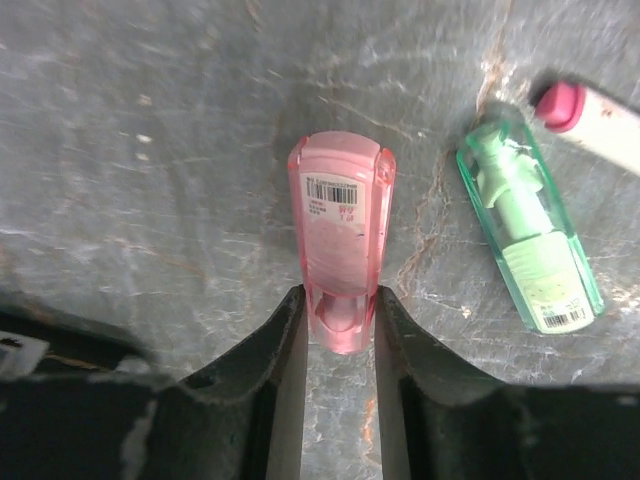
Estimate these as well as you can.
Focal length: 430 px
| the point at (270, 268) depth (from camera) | 171 mm |
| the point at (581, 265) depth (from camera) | 130 mm |
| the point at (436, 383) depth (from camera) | 70 mm |
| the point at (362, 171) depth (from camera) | 100 mm |
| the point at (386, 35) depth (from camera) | 108 mm |
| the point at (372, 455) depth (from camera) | 268 mm |
